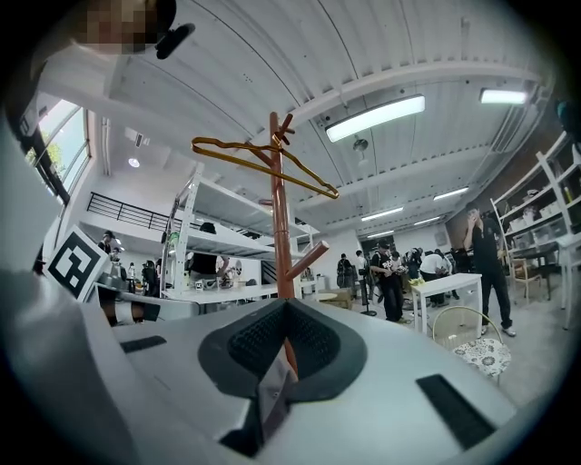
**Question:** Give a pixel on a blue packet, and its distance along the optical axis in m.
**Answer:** There isn't a blue packet in this view.

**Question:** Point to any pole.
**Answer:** [280, 219]

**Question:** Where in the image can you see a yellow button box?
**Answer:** I don't see a yellow button box.

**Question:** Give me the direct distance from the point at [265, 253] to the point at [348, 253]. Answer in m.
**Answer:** It comes to 4.64 m.

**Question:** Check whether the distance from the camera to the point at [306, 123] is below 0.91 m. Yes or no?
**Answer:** no

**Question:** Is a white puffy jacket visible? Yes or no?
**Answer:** no

